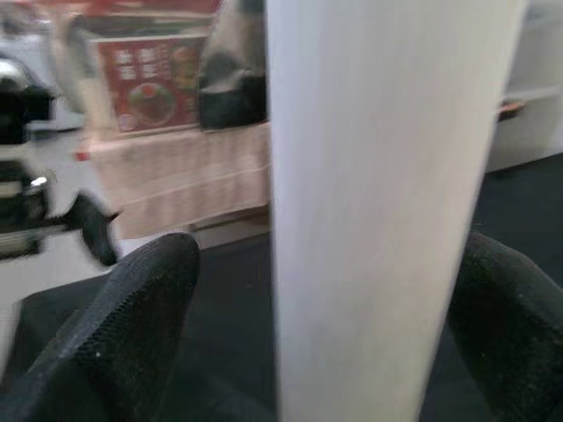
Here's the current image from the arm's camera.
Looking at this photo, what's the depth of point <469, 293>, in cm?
7.5 centimetres, roughly.
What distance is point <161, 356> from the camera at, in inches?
2.8 inches from the camera.
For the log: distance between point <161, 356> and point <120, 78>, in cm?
I'd say 63.4 centimetres.
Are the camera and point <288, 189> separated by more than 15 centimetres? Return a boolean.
False
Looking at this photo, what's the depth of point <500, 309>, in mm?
It's about 68 millimetres away.
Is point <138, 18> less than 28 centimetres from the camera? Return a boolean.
False
